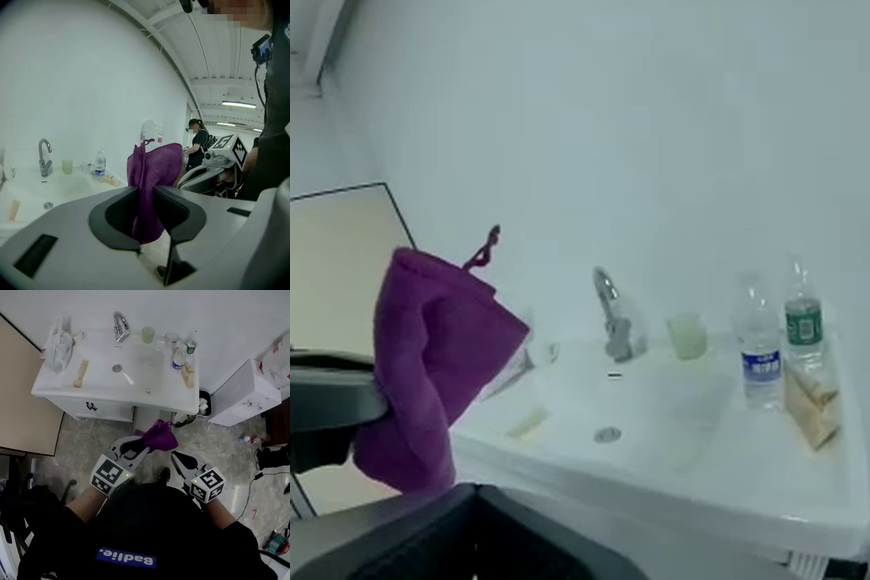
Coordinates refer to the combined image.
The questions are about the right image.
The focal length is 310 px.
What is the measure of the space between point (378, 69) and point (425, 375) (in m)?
1.80

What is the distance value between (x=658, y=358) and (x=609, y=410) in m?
0.19

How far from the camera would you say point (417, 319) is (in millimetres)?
107

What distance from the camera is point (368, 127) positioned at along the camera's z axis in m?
1.38

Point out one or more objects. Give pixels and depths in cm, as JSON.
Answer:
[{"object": "cloth", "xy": [436, 354], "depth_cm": 12.7}]

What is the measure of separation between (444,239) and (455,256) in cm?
9.3

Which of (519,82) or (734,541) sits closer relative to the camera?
(734,541)

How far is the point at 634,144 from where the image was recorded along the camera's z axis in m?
0.77

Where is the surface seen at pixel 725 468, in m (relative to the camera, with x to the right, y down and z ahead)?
(0.212, 0.234, 0.396)

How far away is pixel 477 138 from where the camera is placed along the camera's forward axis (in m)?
1.01

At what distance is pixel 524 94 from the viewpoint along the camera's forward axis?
87.5 cm

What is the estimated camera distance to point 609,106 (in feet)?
2.53

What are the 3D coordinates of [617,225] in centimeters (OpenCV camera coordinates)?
(10.0, -16.9, 85.2)

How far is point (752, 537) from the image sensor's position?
0.29 metres

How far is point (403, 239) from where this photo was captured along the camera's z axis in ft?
4.56

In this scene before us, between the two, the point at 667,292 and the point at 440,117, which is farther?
the point at 440,117

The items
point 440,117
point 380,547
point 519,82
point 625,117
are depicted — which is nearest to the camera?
point 380,547

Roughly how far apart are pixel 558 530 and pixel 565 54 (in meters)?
0.99
